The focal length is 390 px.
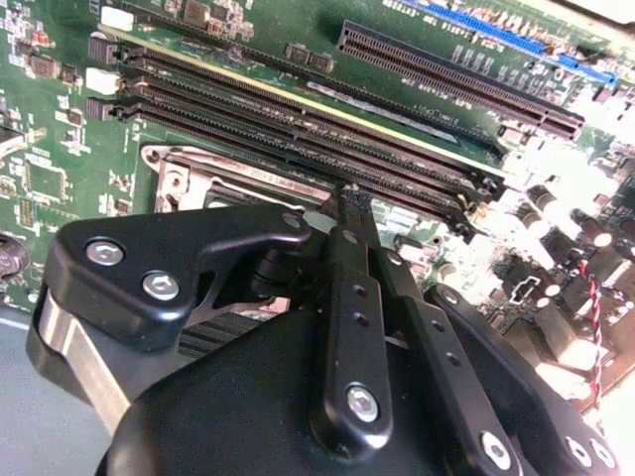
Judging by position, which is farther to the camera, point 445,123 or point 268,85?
point 445,123

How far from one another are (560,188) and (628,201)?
0.029 meters

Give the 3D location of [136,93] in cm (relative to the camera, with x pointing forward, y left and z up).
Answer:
(14.2, 6.6, 5.2)

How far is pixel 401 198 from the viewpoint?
0.159m

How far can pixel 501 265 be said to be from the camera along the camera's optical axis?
0.582 feet

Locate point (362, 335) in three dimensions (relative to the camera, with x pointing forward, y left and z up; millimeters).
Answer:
(78, -9, -20)

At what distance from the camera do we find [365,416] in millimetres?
61

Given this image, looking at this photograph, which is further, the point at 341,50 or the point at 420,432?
the point at 341,50

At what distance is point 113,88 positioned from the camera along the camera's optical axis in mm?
132

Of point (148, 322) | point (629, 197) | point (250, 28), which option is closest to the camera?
point (148, 322)

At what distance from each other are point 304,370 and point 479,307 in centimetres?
14.4

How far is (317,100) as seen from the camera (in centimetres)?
11.6

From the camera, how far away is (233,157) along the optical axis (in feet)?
0.526

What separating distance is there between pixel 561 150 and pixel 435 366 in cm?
11.6

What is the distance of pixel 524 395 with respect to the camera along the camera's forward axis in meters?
0.091

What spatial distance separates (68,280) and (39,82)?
124mm

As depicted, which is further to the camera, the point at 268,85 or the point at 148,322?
the point at 268,85

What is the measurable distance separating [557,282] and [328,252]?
12.7cm

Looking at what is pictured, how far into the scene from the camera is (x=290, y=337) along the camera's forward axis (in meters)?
0.079

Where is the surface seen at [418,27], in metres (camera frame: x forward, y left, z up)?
(0.131, -0.034, 0.070)

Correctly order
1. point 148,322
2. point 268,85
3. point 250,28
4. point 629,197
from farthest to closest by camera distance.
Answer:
point 629,197 > point 250,28 > point 268,85 > point 148,322

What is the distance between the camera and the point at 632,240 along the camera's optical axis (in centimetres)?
15.8

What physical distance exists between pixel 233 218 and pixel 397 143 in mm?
75
